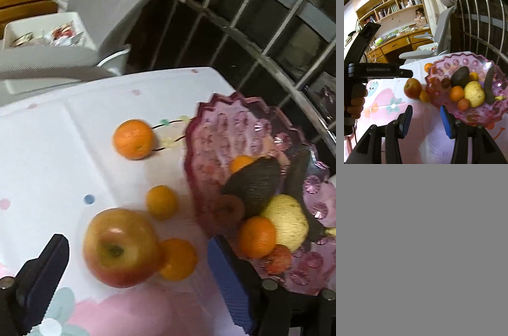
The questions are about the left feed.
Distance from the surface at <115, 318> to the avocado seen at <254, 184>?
19.1 centimeters
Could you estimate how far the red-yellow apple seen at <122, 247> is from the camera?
15.7 centimeters
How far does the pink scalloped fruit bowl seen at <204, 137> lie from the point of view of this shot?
25.3 centimeters
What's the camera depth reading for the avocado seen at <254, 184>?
22.7 centimeters
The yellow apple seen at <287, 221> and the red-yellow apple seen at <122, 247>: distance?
18.0 centimeters
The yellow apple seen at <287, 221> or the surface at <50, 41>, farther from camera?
the surface at <50, 41>
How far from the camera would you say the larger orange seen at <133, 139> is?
23.0 centimeters
